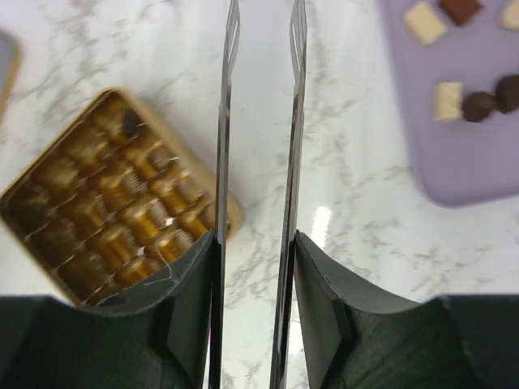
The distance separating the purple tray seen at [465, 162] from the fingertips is 27.0 centimetres.
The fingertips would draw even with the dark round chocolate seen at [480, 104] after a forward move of 17.0 centimetres.
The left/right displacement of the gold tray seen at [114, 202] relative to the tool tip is 14.4 centimetres to the left.
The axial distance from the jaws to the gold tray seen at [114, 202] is 12.5 centimetres.
